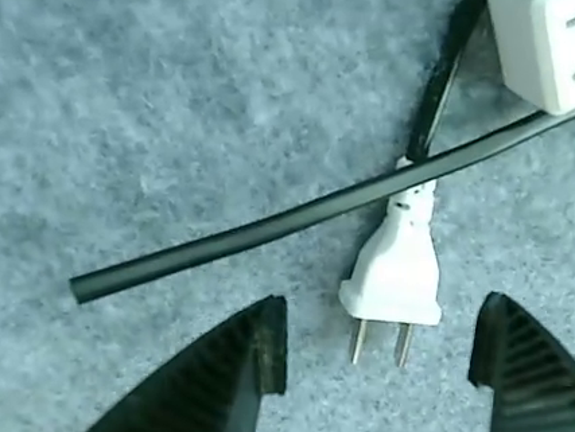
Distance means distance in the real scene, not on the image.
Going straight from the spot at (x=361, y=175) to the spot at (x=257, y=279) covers 3.6 cm.
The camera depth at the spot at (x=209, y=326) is 15.3 cm.
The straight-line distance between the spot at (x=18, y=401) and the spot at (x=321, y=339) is 7.4 cm.
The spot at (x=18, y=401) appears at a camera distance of 15.1 cm.
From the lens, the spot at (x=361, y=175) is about 14.5 cm away.
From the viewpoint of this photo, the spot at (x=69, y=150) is 13.0 cm away.
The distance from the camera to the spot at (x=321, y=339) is 16.2 cm.
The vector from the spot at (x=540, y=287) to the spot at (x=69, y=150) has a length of 12.9 cm.
